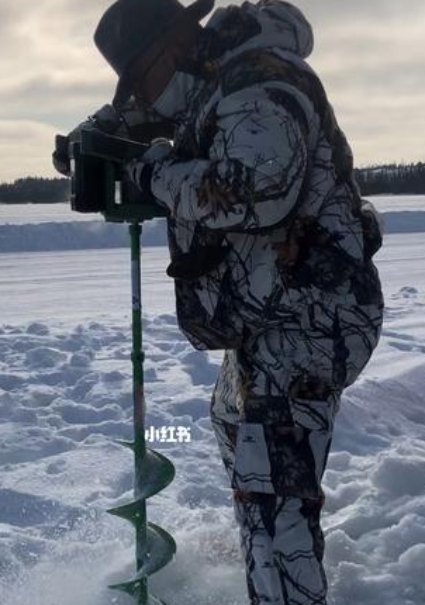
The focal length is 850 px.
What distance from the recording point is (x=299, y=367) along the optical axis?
2268mm

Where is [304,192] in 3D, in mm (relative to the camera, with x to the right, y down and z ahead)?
(233, -281, 2184)

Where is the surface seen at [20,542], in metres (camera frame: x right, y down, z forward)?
(-0.83, 1.04, 3.65)

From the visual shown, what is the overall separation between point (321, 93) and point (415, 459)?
2631 mm

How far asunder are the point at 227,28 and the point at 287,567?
4.71 ft

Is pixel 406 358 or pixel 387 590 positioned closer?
pixel 387 590

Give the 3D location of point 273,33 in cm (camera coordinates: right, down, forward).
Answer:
(16, -70, 222)

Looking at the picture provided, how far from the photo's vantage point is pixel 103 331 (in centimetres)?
811

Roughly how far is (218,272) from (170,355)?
5049mm

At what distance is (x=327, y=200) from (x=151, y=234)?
18726 millimetres

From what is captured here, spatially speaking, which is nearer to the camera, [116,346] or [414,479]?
[414,479]

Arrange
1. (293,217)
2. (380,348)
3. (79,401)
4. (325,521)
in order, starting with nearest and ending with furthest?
(293,217)
(325,521)
(79,401)
(380,348)

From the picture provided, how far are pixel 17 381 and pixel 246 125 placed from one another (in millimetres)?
4631

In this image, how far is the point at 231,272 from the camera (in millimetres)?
2274

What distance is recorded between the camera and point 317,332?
2252mm

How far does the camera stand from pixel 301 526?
229cm

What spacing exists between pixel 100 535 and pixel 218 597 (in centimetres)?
87

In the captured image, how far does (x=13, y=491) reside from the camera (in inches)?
169

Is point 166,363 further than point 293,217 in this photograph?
Yes

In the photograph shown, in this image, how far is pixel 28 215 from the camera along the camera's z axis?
102ft

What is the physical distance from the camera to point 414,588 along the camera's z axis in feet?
10.6

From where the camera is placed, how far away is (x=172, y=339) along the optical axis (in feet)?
25.9

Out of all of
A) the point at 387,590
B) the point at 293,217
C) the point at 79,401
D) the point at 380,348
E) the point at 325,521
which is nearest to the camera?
the point at 293,217
